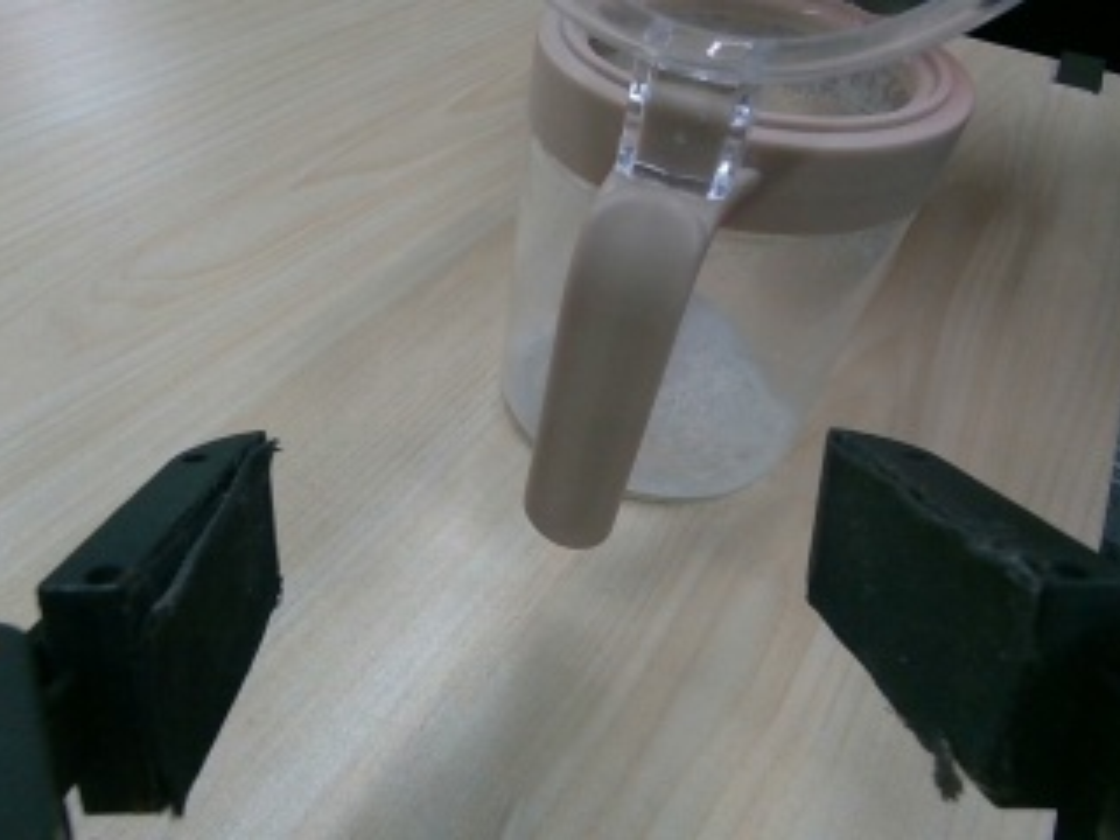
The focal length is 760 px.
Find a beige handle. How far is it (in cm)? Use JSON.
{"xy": [652, 222], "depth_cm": 10.6}
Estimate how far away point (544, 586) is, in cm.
16.4
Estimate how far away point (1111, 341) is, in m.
0.23
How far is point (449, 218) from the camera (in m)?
0.26
